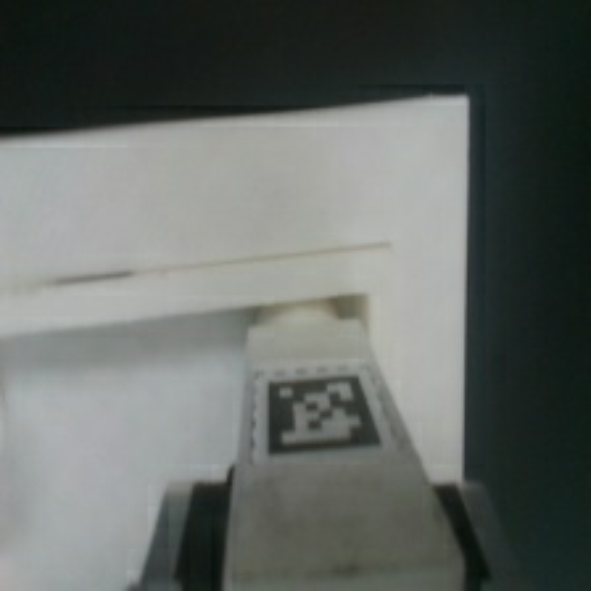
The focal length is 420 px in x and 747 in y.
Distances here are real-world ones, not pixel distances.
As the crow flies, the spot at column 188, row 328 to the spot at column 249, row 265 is 0.038 metres.
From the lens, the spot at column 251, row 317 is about 0.139 metres away.
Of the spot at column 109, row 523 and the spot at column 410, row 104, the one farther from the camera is the spot at column 109, row 523.
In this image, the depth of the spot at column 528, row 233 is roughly 0.141 metres.
